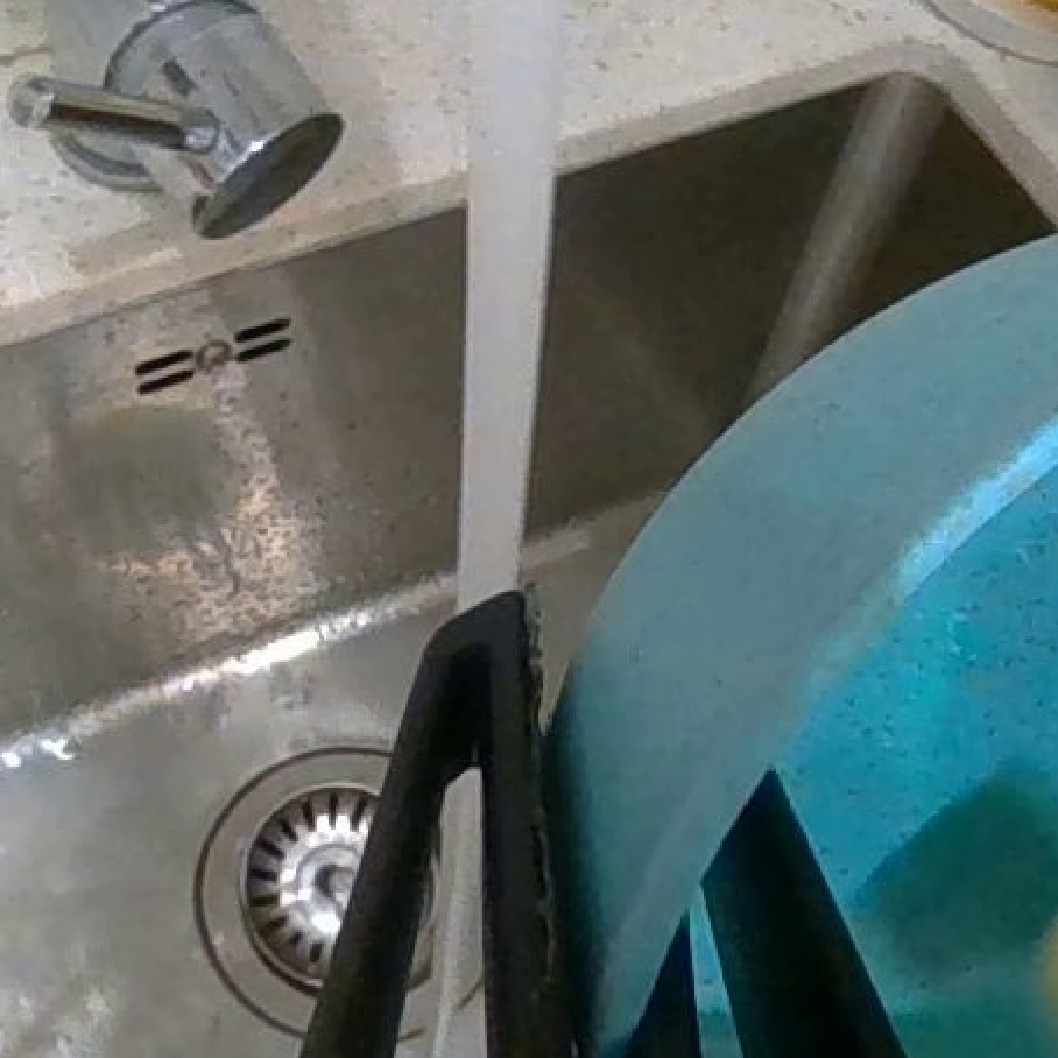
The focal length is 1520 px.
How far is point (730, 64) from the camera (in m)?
0.524
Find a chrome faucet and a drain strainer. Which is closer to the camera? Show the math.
Chrome faucet: pixel (199, 131), depth ≈ 37.7 cm
Drain strainer: pixel (292, 830), depth ≈ 57.1 cm
Compare the depths: 37.7 < 57.1
Answer: chrome faucet
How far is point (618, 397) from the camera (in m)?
0.553
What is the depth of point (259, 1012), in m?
0.543
